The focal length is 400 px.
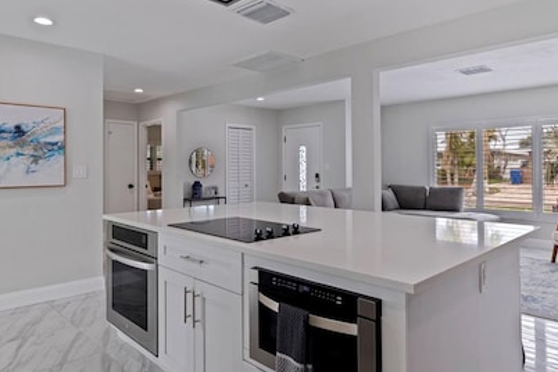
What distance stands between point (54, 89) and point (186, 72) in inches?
61.9

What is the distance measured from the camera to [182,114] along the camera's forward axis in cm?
641

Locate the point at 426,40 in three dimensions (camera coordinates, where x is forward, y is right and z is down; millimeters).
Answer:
(3266, 1208, -1198)

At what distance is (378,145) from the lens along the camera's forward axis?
3650 mm

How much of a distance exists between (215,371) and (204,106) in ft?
14.4

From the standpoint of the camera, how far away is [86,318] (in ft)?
10.9

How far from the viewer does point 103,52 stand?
3947mm

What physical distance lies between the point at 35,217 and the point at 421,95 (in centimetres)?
592

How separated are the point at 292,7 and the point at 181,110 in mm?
3614

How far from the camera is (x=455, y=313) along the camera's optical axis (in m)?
1.52

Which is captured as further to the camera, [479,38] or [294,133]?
[294,133]

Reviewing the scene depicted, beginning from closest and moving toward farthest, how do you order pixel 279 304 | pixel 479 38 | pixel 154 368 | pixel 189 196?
pixel 279 304, pixel 154 368, pixel 479 38, pixel 189 196

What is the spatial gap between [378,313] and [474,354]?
64 cm

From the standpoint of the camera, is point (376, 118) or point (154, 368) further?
point (376, 118)

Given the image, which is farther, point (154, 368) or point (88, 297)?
point (88, 297)

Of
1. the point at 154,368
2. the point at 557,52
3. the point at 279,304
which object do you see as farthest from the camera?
the point at 557,52

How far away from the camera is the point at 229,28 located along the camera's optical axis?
3329mm

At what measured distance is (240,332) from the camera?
5.87 ft

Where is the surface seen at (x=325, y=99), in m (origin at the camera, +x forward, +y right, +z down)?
(7.49, 0.87, -1.65)

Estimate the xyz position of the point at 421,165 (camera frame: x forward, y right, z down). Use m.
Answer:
(7.65, 2.68, -0.40)

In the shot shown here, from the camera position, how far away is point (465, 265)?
1436mm

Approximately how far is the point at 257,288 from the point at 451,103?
6608 millimetres

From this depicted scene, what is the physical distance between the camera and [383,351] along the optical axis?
1.30m
